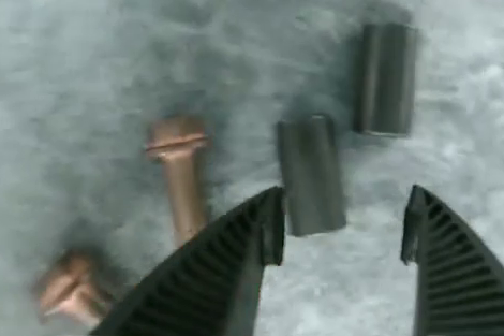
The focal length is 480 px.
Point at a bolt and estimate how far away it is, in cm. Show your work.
Location: (70, 293)
Edge pixels: (39, 282), (105, 292)
Size in the image = √((105 - 39)² + (292 - 282)²) = 67 px
True size ≈ 1.9 cm
Distance from the camera = focal length · true size / size in the image = 480 · 1.9 / 67 = 13.6 cm
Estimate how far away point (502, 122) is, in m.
0.159
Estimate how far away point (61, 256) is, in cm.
14.1
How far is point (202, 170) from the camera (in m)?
0.147
